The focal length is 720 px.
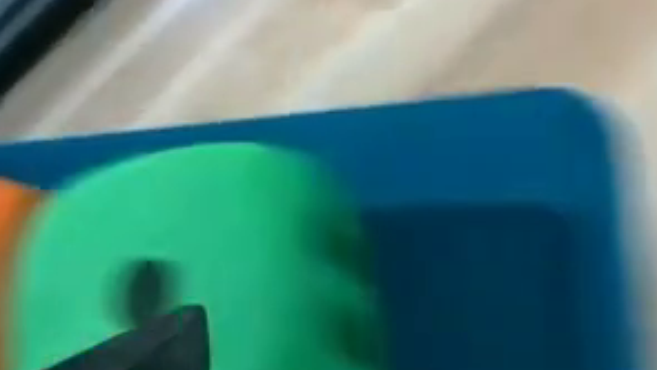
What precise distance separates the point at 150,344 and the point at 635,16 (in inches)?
8.52

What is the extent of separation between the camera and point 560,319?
0.224 metres

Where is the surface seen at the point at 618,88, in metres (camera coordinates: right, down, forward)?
(0.100, -0.033, 0.240)

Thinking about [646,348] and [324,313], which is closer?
[324,313]

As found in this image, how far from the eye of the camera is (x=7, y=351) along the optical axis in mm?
186

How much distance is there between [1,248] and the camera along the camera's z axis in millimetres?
198

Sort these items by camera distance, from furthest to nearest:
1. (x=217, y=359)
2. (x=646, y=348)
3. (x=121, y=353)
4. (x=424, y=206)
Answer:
(x=424, y=206)
(x=646, y=348)
(x=217, y=359)
(x=121, y=353)

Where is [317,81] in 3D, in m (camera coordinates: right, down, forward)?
(-0.003, -0.039, 0.275)

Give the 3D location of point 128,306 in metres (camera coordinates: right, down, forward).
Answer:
(-0.047, 0.029, 0.177)

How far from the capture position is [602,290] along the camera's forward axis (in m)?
0.222

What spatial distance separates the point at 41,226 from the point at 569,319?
0.156 m

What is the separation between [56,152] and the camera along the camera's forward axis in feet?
0.714

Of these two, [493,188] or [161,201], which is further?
[493,188]

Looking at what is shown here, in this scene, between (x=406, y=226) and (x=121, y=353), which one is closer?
(x=121, y=353)

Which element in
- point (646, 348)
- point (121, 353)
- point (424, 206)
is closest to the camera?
point (121, 353)

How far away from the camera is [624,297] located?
6.67 inches

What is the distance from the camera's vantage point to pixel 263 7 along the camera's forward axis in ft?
0.956

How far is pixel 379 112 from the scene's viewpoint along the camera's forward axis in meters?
0.192

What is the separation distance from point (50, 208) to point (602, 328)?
0.539ft

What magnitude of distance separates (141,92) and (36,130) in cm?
4.7

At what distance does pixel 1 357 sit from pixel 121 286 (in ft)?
0.123

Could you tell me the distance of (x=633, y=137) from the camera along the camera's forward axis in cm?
23.3

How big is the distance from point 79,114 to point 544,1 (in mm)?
188
